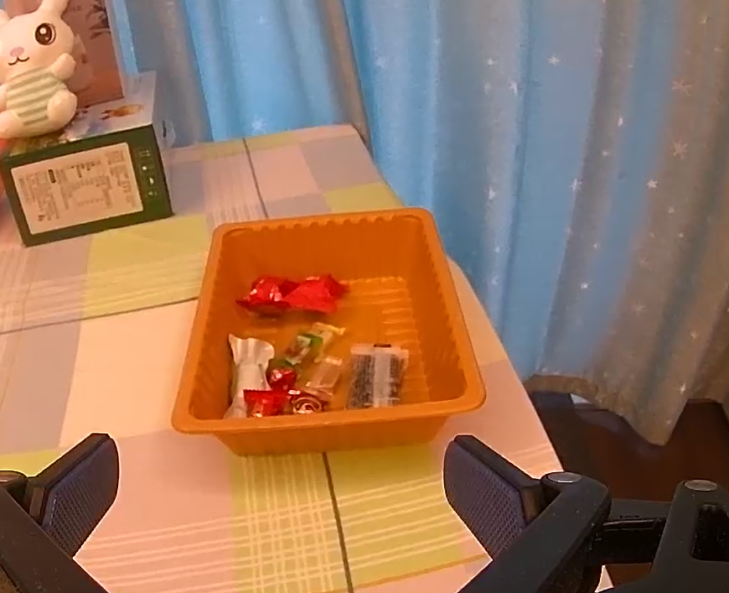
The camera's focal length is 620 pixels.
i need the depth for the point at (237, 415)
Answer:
47.0 cm
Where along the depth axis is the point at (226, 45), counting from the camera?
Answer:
96.3 cm
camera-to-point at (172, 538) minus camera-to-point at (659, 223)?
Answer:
-71.8 cm
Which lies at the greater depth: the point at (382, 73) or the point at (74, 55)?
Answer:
the point at (382, 73)
